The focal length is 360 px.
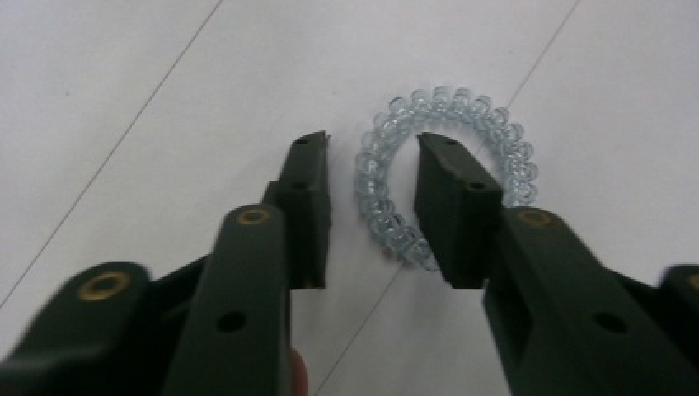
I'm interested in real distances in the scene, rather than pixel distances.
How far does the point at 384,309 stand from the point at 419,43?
0.270 ft

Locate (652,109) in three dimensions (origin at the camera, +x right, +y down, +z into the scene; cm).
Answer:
(9.6, -2.8, 11.3)

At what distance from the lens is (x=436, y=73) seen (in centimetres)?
11.1

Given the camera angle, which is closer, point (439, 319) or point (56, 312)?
point (56, 312)

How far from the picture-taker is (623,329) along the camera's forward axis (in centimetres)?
4.7

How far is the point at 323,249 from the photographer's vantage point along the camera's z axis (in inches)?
3.30

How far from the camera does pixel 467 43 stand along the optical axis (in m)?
0.11

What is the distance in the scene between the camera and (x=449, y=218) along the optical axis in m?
0.08

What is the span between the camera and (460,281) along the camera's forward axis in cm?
7.8

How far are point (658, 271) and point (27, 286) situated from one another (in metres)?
0.19

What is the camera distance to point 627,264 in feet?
0.36

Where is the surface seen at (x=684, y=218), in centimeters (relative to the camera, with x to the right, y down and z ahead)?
(10.6, 0.6, 11.2)

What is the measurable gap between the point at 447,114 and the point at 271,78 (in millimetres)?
55

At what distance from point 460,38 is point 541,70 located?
27 mm

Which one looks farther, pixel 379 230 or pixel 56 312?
pixel 379 230

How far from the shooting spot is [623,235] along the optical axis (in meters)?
0.11

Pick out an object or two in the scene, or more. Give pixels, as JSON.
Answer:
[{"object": "clear spiral hair tie", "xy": [373, 187]}]
